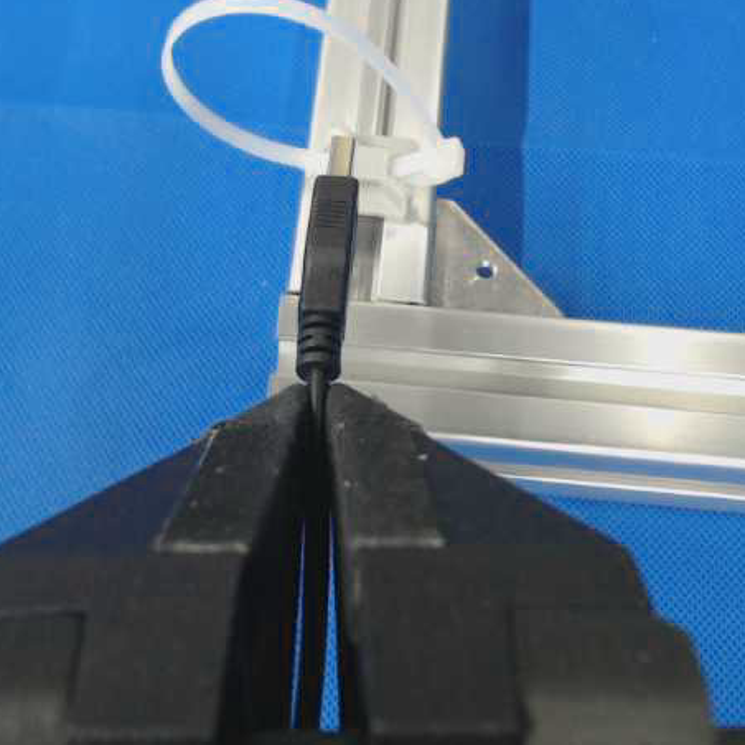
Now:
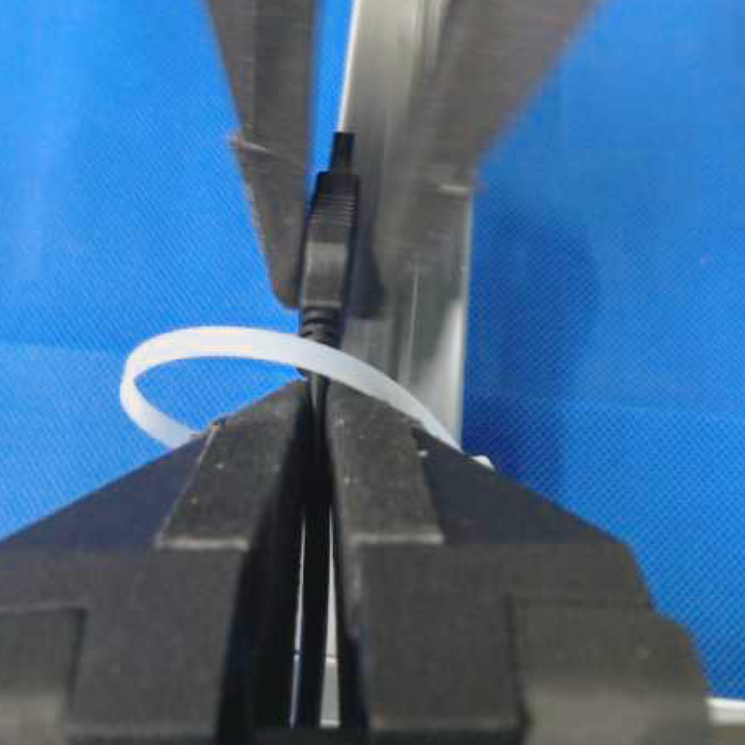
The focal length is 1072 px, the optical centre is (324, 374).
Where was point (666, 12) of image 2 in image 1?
out of view
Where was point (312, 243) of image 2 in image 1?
moved
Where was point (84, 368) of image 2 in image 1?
[128, 129]
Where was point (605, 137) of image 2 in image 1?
out of view
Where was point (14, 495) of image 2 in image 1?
[71, 224]
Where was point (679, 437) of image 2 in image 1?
[629, 176]
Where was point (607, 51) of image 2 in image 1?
out of view
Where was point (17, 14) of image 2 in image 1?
out of view
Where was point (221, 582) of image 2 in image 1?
on the gripper
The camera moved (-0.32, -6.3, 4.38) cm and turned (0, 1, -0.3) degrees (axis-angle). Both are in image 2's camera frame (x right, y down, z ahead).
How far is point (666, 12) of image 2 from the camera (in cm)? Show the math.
Match in image 1: out of view, so can't triangulate
Depth by eye ≈ 27.5 cm
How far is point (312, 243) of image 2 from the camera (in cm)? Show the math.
Match in image 1: it moved, so can't triangulate
Depth by eye ≈ 17.1 cm
